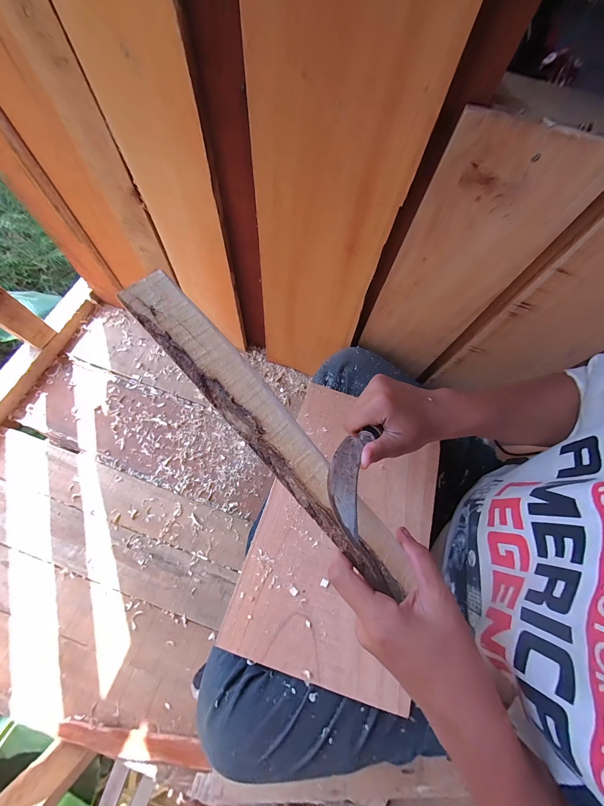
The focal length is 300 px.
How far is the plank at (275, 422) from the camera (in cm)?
23.1
